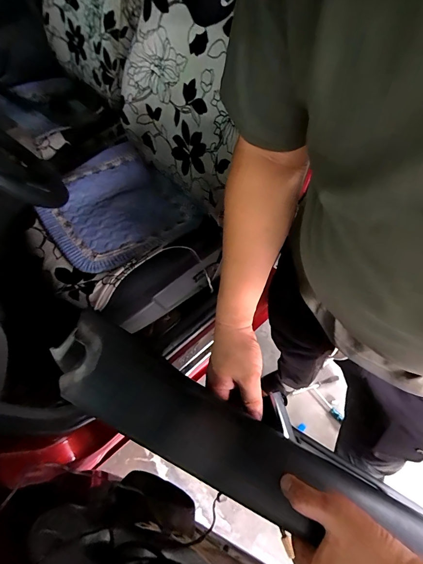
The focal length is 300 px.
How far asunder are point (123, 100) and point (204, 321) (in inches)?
28.66

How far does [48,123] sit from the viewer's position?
1.351 meters

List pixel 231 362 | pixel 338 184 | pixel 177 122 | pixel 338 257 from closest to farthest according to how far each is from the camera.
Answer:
pixel 338 184 < pixel 338 257 < pixel 231 362 < pixel 177 122

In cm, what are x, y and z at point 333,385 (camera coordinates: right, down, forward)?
(47.3, 40.3, 118.1)

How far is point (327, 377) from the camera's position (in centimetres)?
119.4

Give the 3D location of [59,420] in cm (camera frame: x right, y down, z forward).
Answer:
(-39.2, 35.9, 78.5)

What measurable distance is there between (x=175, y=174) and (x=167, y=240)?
0.237 meters

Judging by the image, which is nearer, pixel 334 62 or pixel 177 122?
pixel 334 62

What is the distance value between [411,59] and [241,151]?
0.241 meters

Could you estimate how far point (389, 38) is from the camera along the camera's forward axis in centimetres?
15.7

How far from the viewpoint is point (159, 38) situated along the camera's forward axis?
0.802m

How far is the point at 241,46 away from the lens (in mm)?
289

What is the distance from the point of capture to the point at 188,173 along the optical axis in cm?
92.8

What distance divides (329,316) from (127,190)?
828 millimetres

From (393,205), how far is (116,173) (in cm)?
99.8

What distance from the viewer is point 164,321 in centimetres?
101.7

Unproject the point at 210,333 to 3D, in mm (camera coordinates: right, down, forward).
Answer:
(-2, 167, 989)

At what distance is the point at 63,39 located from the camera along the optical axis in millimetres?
1242

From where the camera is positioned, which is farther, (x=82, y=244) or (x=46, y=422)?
(x=82, y=244)

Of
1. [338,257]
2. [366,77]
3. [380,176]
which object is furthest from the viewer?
[338,257]

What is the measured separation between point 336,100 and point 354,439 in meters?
0.654

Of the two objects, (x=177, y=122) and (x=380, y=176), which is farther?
(x=177, y=122)

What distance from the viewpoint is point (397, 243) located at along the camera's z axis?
0.221 meters
